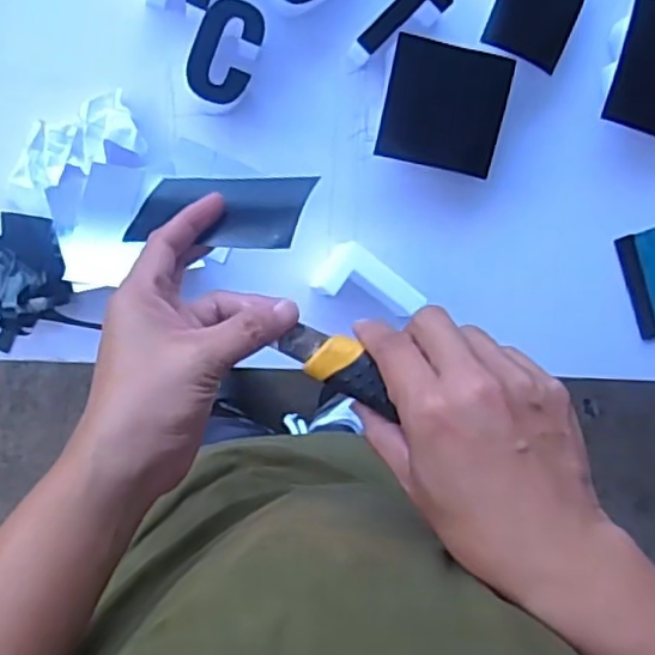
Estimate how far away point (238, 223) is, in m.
0.453
